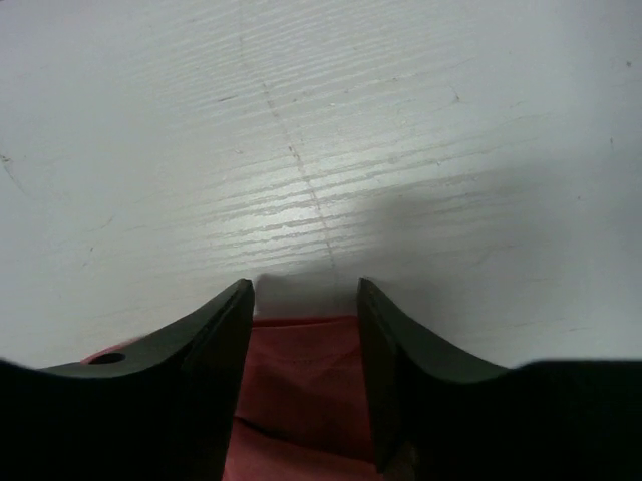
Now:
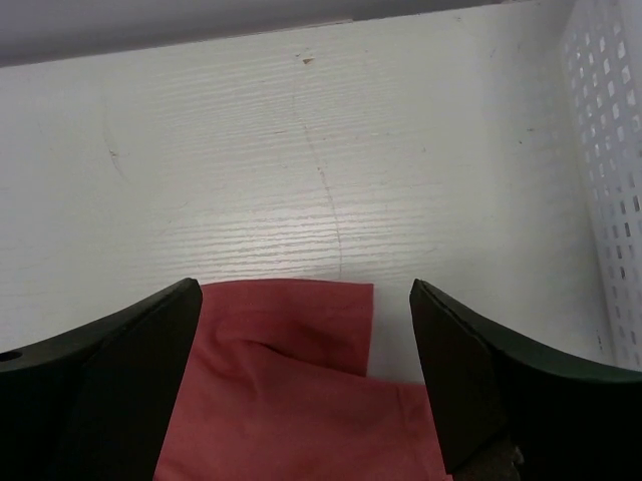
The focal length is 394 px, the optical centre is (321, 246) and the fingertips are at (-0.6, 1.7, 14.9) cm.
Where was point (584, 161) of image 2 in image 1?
out of view
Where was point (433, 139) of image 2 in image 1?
[474, 78]
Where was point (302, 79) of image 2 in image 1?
[252, 8]
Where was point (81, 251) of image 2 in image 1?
out of view
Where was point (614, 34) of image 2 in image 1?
out of view
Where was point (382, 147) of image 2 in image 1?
[388, 103]
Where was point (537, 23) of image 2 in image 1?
out of view
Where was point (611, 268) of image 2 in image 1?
out of view
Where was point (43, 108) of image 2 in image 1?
out of view
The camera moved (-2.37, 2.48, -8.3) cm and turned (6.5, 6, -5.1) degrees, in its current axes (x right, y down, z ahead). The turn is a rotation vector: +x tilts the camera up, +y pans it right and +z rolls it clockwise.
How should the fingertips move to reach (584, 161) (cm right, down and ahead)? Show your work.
Same point in image 1: out of view, so can't triangulate
Depth: about 22.3 cm
Right of the camera: about 15.1 cm
Down from the camera: about -4.9 cm
From the fingertips = (right, down, depth) - fingertips = (15.1, -4.9, 22.3) - (-0.6, 1.7, 14.9) = (15.7, -6.6, 7.4) cm
Would the fingertips close on that exact spot? no
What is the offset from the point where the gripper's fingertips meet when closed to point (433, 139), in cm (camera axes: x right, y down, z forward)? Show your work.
Same point in image 1: (474, 78)
Lens distortion: small
With the camera's turn undone = (474, 78) rotated by (-6.5, -6, 5.1) degrees = (435, 145)
Disparity in y = 145 - 139 = 6 px, too small to triangulate
Depth: about 23.6 cm
Right of the camera = (x - centre x) * depth / focal length = (433 - 321) * 23.6 / 394 = 6.7 cm
Down from the camera = (y - centre y) * depth / focal length = (139 - 246) * 23.6 / 394 = -6.4 cm
From the fingertips = (right, down, depth) - fingertips = (6.7, -6.4, 23.6) - (-0.6, 1.7, 14.9) = (7.3, -8.1, 8.7) cm
Would the fingertips close on that exact spot? no
